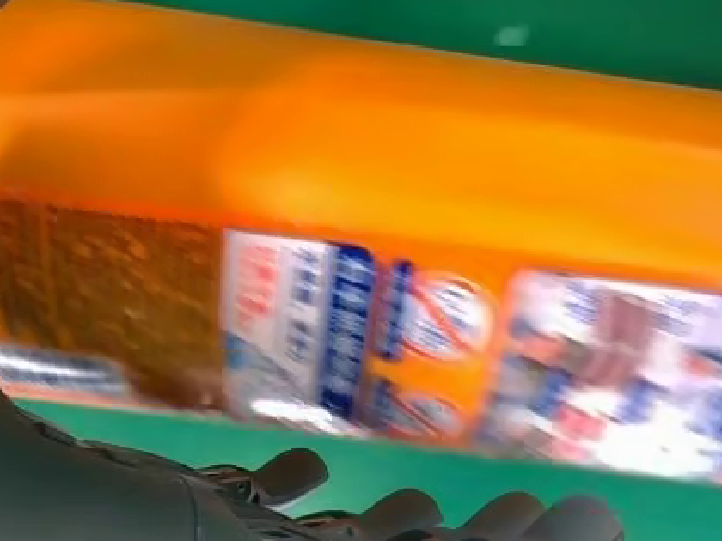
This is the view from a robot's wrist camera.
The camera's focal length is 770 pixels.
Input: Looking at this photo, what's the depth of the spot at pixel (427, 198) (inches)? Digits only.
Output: 5.4
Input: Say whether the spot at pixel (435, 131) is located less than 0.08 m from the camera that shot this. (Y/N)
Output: N
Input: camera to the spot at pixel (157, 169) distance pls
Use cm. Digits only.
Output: 13.7
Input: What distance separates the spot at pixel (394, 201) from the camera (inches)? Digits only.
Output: 5.4
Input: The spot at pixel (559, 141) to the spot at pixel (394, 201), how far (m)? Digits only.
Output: 0.031
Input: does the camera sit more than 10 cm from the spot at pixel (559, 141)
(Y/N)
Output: Y
